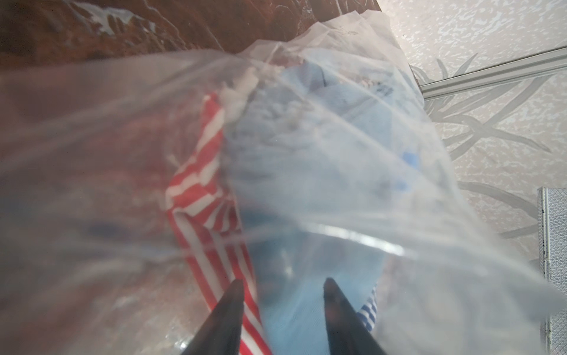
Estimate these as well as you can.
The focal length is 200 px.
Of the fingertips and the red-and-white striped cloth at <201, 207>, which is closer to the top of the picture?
the red-and-white striped cloth at <201, 207>
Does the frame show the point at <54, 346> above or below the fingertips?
below
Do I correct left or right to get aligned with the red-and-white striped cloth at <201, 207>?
left
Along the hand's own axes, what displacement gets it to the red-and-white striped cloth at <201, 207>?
left by 4.7cm, up by 2.0cm and forward by 3.4cm
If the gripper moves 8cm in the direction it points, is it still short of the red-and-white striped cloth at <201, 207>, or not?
no
